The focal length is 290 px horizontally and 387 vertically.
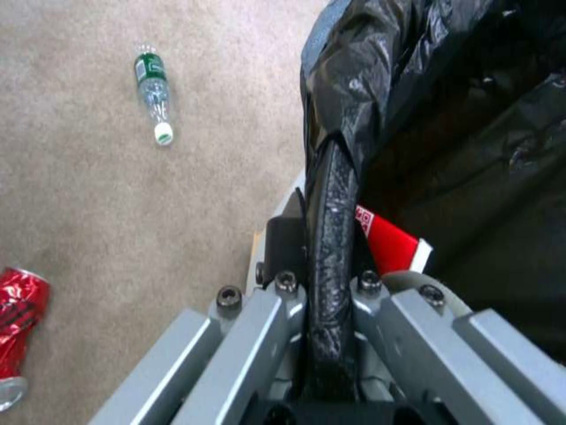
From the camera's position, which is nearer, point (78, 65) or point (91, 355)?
point (91, 355)

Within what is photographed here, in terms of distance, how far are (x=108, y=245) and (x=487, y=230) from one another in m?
0.501

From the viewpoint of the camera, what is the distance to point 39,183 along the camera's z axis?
1.521ft

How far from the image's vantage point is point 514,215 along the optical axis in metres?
0.190

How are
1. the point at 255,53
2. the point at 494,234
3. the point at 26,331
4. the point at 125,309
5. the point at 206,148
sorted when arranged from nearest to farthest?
the point at 494,234, the point at 26,331, the point at 125,309, the point at 206,148, the point at 255,53

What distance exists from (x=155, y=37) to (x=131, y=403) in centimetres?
78.4

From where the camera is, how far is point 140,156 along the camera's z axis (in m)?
0.554

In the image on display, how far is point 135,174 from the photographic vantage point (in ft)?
1.756

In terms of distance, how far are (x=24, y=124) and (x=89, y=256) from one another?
0.732 ft

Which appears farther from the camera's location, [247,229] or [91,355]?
[247,229]

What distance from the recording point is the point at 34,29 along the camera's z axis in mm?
582

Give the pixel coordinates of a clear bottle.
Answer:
[155,98]

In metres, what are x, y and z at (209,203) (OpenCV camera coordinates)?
(-0.141, -0.009, 0.569)

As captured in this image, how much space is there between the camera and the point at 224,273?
52.1 centimetres

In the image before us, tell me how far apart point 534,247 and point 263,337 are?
0.204 meters

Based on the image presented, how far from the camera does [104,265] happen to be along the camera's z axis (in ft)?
1.477

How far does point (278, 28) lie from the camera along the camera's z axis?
0.954m

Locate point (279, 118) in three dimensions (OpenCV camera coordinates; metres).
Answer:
(-0.004, -0.180, 0.761)
